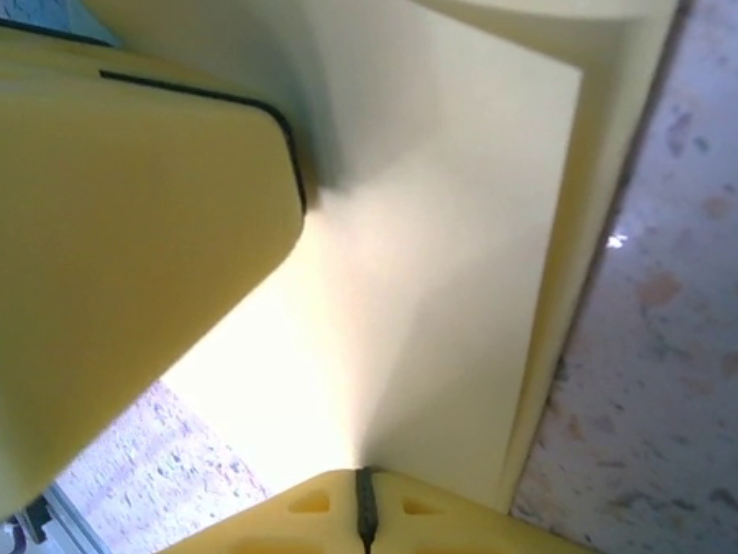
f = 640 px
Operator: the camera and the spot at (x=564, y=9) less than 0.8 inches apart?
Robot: No.
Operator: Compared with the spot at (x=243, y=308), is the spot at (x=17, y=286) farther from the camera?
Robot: No.
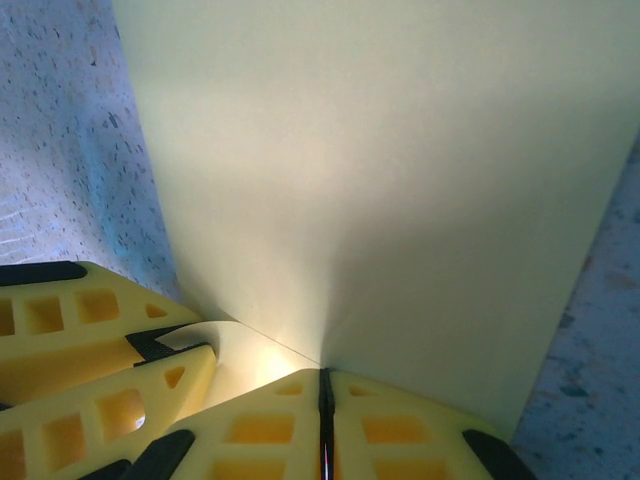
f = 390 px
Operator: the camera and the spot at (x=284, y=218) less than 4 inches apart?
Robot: Yes.
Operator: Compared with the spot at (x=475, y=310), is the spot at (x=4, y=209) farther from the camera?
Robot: Yes.
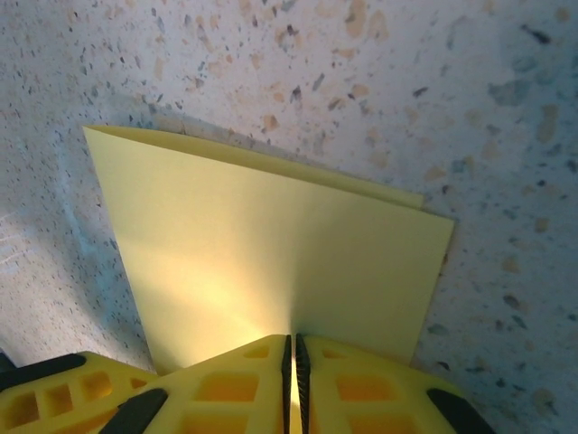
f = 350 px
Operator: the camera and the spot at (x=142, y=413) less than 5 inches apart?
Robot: Yes.
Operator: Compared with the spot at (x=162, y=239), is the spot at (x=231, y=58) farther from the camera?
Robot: No.
